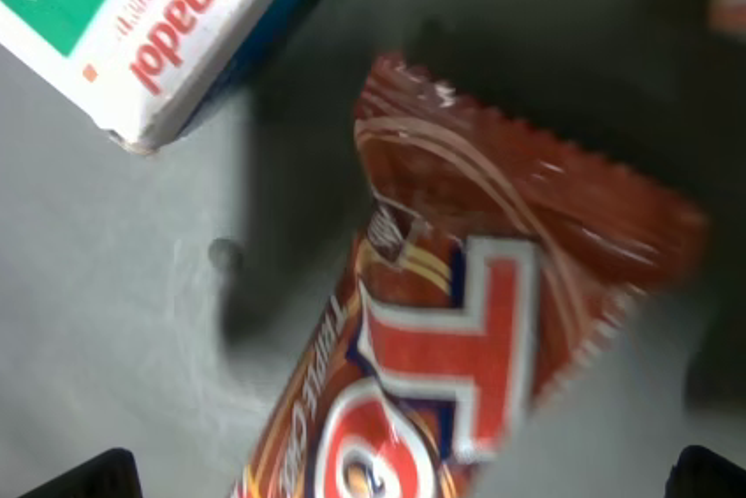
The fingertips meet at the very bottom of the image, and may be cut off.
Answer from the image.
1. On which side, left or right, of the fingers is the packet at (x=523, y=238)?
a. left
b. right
b
